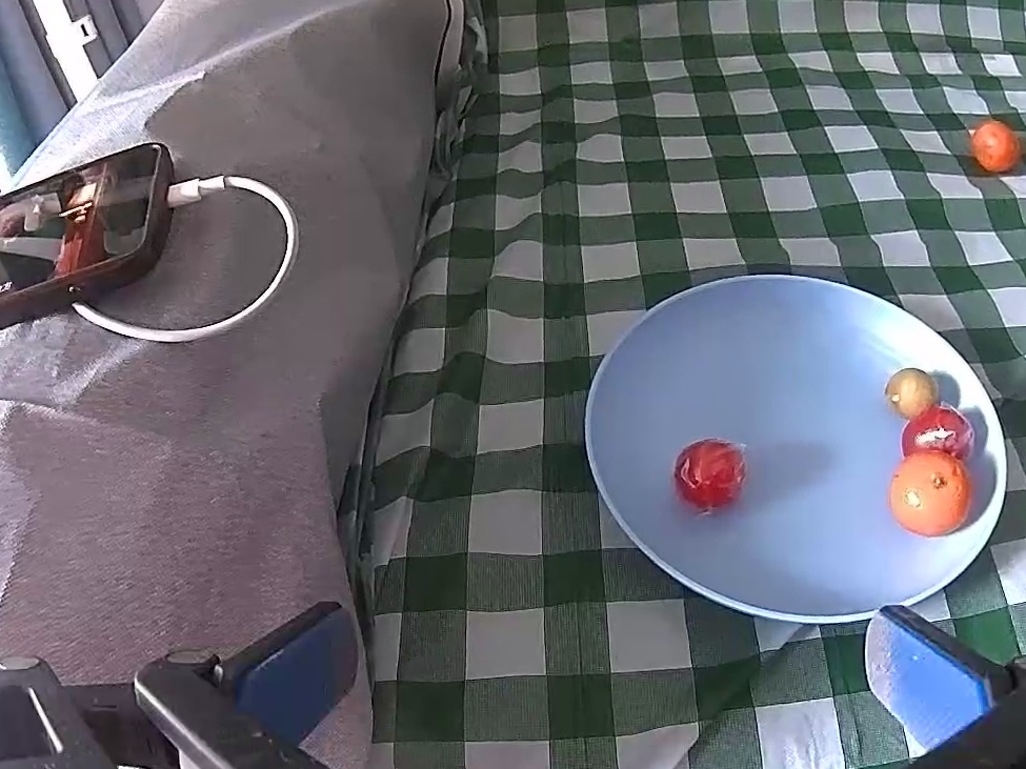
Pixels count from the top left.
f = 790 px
Prompt: Holding which one near the lens would let the robot see less of the scene, the light blue plate near <782, 368> or the round red fruit near <711, 467>?
Response: the light blue plate

Prompt: If a label said the orange fruit near <928, 486> is longer than the light blue plate near <782, 368>, would the label be inaccurate?
Response: yes

Prompt: Where would you grab the orange fruit near <928, 486>, its right or left side, to pull it out toward the nearest side edge of the image?
Response: right

Prompt: To get the orange fruit near <928, 486> more centred, should the arm rotate the camera a bit right?
Response: yes

Prompt: If a tape measure were stretched from the round red fruit near <711, 467> to the small golden-brown fruit near <910, 391>, which way would it unroll in the image, right or left?
Response: right

Prompt: Is the horizontal gap from the light blue plate near <782, 368> to the right edge bigger than half the image width?
Response: no

